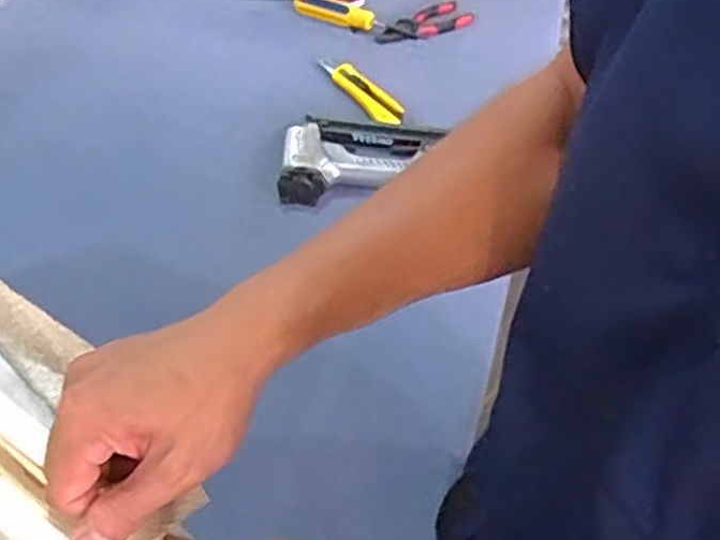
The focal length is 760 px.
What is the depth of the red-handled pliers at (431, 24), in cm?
107.2
